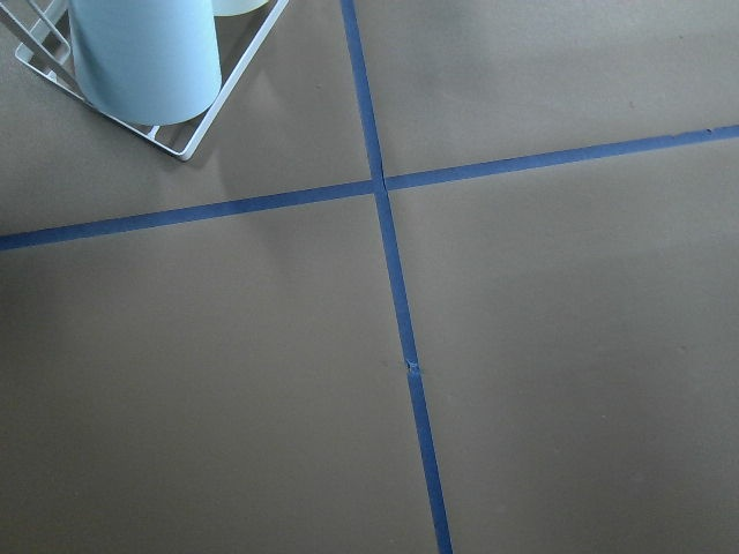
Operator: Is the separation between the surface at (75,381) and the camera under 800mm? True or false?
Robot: true
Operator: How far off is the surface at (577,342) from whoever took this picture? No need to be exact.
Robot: 393mm
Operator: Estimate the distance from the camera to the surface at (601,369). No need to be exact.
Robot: 393mm
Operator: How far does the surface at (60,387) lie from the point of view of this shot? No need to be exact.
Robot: 352mm
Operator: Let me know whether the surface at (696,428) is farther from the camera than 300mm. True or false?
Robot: true
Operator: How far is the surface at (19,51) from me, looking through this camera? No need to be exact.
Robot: 362mm
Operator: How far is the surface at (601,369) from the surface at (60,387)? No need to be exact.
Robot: 375mm
